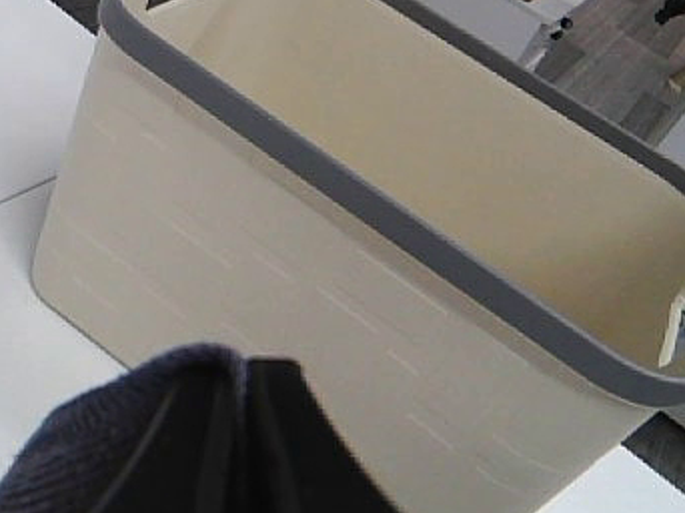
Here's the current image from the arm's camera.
Report the point-to-point distance between the surface at (639, 355) and the surface at (45, 337). [cm]
Answer:
~35.0 centimetres
The surface at (571, 51) and the surface at (639, 355): which one is nearer to the camera?
Answer:
the surface at (639, 355)
closest to cam between the surface at (625, 89) and the surface at (639, 153)?
Answer:
the surface at (639, 153)
Quick one: depth of the surface at (79, 195) (cm)?
Answer:
~55.5 centimetres
Check whether the surface at (45, 337) lies at a greater depth than the surface at (623, 497).
Answer:
no
how far is it the surface at (79, 195) to the surface at (625, 89)
[cm]
Answer:
~312.9 centimetres
